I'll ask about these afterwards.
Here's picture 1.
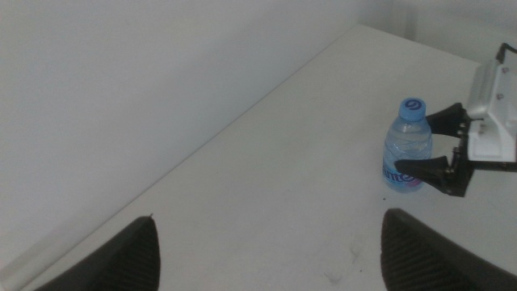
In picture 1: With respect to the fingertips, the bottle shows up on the right side of the frame.
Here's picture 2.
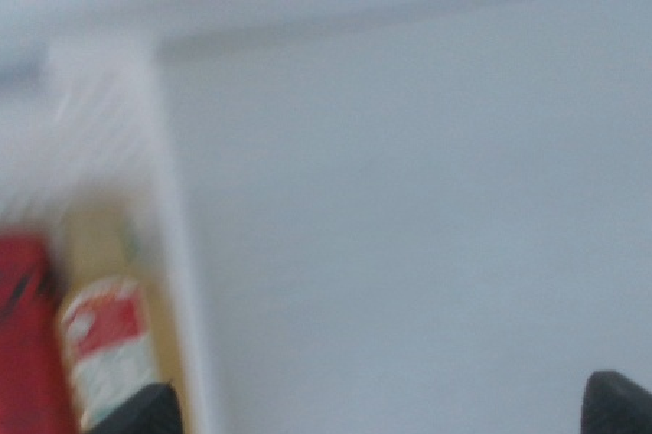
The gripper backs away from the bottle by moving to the right.
